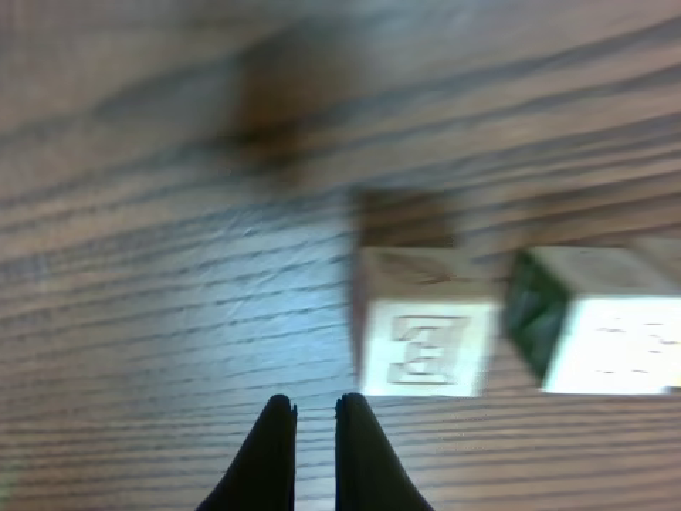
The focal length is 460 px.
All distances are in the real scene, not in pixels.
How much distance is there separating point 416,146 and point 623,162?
5.7 cm

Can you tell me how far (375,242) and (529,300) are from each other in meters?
0.046

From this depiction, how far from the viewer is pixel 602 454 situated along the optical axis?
179 millimetres

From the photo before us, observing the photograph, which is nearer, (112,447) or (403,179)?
(403,179)

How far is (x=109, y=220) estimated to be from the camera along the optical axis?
12.4cm

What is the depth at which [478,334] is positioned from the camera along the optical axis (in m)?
0.113

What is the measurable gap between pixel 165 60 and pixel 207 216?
4.1 cm

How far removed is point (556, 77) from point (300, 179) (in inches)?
2.73

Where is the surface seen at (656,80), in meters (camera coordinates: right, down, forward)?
(0.079, -0.044, 0.121)

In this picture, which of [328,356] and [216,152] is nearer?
[216,152]

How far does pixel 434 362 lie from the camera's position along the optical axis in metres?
0.116

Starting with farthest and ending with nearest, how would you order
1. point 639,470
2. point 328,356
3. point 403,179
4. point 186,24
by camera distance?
point 639,470 → point 328,356 → point 403,179 → point 186,24

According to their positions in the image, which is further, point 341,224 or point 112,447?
point 112,447

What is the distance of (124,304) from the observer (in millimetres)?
136

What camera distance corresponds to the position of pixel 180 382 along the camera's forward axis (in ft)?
0.490

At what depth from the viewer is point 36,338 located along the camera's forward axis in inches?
5.44

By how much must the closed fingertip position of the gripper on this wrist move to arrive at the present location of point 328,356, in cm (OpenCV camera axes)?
(0.3, -0.1, 5.5)

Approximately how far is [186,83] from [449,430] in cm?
14.2

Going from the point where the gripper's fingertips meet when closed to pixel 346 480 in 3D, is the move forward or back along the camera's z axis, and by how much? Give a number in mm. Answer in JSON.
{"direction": "back", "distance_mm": 26}

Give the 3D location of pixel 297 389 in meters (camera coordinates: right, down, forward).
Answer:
(-0.015, 0.045, 0.154)

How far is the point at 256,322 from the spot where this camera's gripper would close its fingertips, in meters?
0.052

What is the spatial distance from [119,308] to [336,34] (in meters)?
0.099

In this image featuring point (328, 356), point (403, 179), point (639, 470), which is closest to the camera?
point (403, 179)

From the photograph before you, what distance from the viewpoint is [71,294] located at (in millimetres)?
133

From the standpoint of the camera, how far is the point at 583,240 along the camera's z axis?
0.139 m

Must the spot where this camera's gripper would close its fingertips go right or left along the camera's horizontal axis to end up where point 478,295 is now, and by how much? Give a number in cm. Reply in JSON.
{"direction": "right", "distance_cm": 4.0}

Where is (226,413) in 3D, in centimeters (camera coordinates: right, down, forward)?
(-4.0, 5.5, 15.7)
